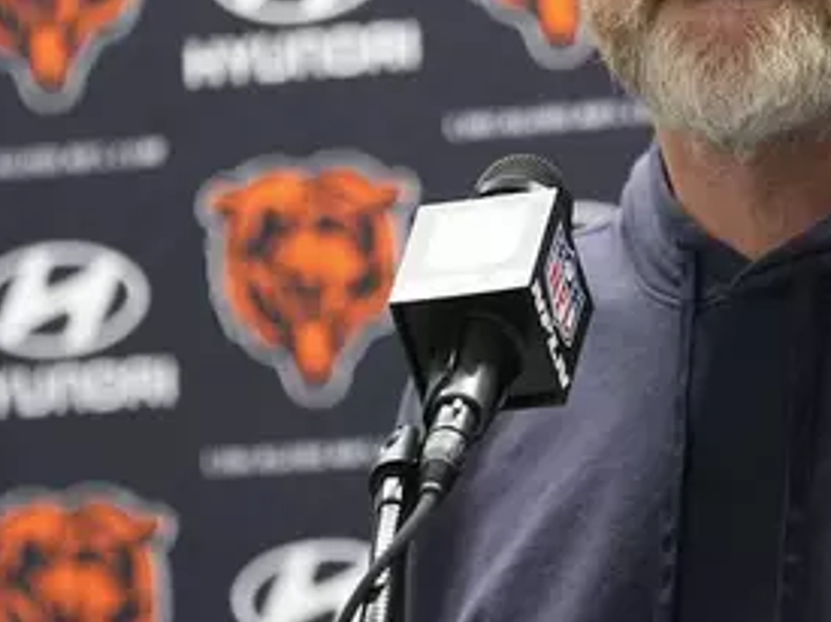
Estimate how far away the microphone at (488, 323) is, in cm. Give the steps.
Edges: (541, 158), (419, 490)
Actual size across the line of sight ≈ 12.6 cm
Apparent size = sqrt((541 - 419)^2 + (490 - 158)^2) = 354 px
Focal length ≈ 6220 px
Distance from the camera = focal length * actual size / apparent size = 6220 * 12.6 / 354 = 221.4 cm
